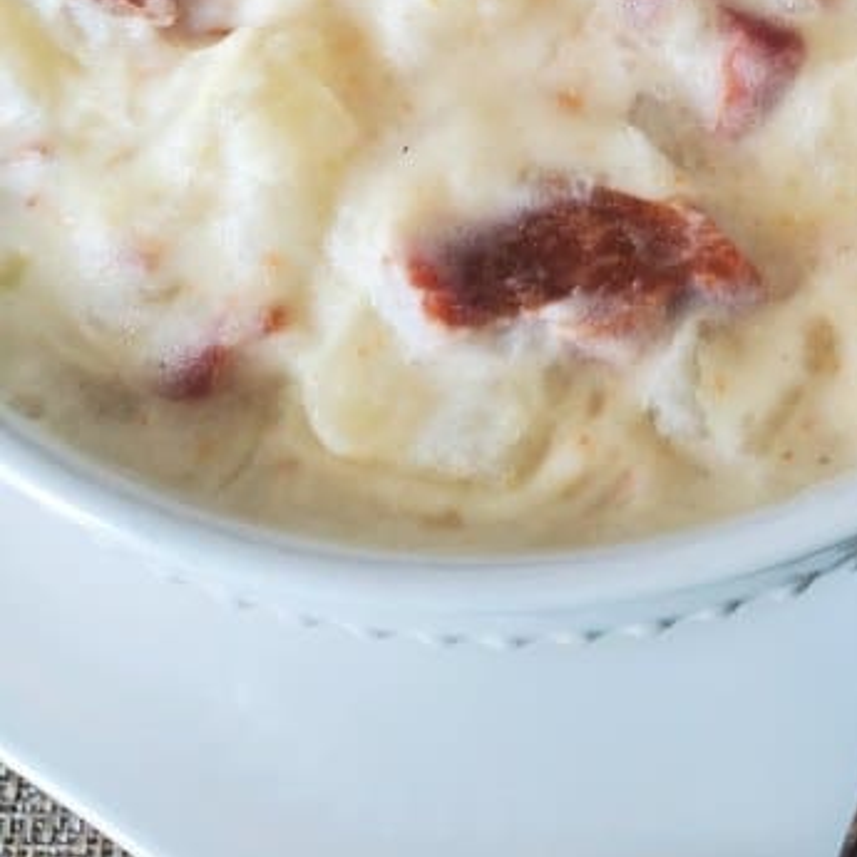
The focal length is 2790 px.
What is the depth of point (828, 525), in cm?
23.9
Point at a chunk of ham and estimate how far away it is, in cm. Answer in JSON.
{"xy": [584, 269], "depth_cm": 24.9}
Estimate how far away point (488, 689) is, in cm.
27.0
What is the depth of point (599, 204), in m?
0.25
